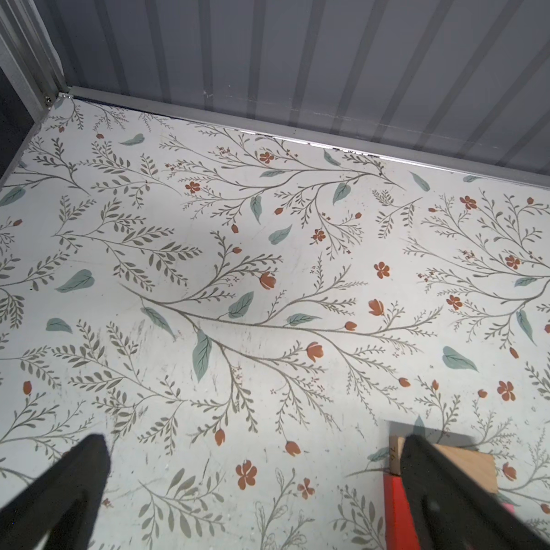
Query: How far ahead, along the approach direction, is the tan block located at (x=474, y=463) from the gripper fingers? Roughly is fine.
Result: 8 cm
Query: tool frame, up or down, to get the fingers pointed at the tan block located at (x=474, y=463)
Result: down
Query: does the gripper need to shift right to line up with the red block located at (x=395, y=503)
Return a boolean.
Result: true
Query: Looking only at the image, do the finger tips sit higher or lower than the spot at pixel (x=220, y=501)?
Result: higher
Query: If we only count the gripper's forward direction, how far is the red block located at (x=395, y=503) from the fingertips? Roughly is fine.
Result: 6 cm
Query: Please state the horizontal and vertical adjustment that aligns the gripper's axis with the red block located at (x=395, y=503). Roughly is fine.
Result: 10 cm to the right and 15 cm down
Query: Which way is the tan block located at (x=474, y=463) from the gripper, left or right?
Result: right
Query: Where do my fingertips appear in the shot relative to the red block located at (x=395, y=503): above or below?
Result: above
